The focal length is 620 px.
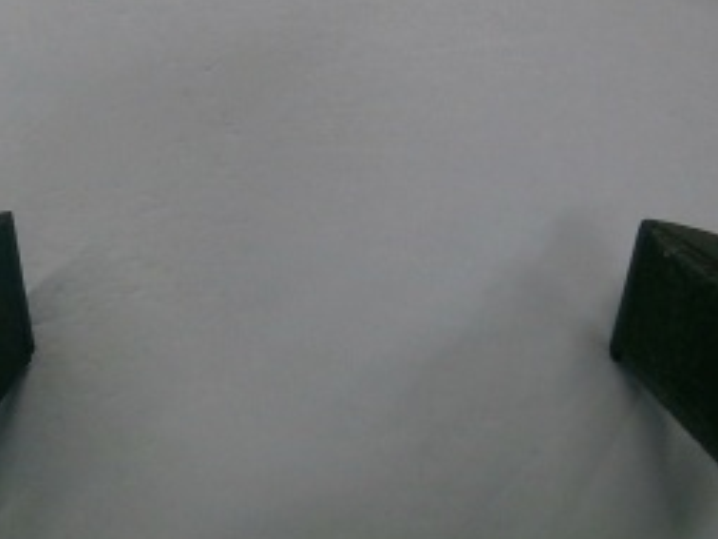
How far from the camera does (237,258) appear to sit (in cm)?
10.3

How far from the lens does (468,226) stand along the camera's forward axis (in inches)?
4.40

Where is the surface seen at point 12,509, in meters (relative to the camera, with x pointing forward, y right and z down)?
(0.083, -0.049, 0.034)

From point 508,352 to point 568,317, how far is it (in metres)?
0.012

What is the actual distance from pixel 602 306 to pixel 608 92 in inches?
1.82

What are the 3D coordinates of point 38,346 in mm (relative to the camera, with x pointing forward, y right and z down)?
(92, -50, 12)

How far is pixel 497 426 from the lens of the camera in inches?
3.87

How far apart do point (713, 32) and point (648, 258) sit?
0.082 m

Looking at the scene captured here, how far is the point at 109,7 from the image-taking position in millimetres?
120

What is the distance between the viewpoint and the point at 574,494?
3.78 inches

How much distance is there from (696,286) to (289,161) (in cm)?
6.6

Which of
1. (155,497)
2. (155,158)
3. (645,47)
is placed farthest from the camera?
(645,47)

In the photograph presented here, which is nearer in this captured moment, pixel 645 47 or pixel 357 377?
pixel 357 377

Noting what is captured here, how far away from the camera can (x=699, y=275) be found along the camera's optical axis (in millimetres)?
76

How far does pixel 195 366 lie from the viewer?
95 mm

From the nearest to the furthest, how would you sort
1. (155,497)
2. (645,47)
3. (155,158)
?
(155,497) → (155,158) → (645,47)

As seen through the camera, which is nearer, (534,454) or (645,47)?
(534,454)

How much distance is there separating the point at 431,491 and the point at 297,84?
76mm

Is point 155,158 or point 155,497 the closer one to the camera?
point 155,497

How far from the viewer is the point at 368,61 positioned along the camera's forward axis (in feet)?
0.405

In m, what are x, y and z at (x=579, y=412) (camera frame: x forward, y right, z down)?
(0.101, 0.034, 0.022)

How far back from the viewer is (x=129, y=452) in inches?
3.48
